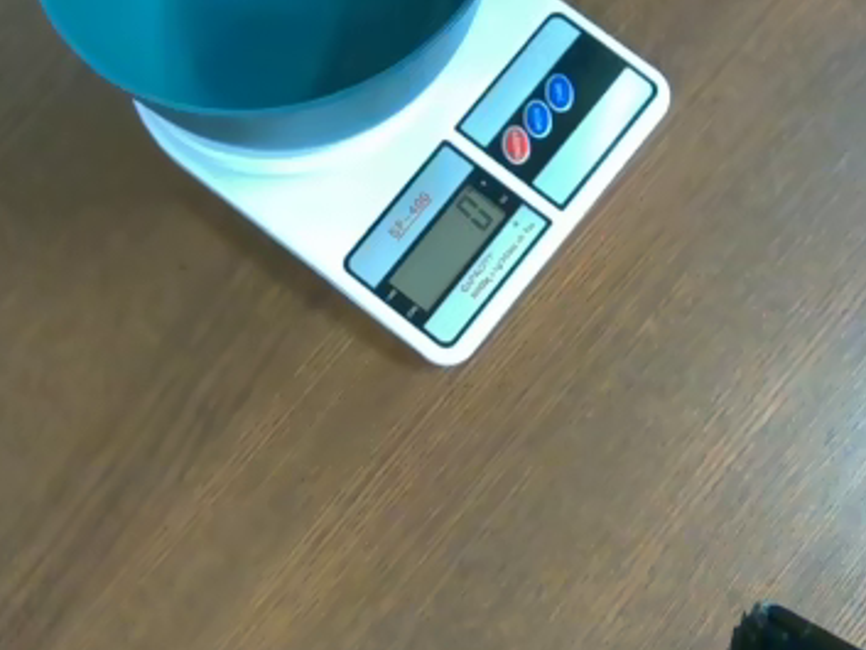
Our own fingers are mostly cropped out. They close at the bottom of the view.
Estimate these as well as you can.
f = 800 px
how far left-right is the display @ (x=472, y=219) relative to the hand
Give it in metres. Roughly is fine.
It comes to 0.04 m right.
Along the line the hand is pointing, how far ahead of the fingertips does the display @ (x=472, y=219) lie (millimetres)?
Close to 243 mm.
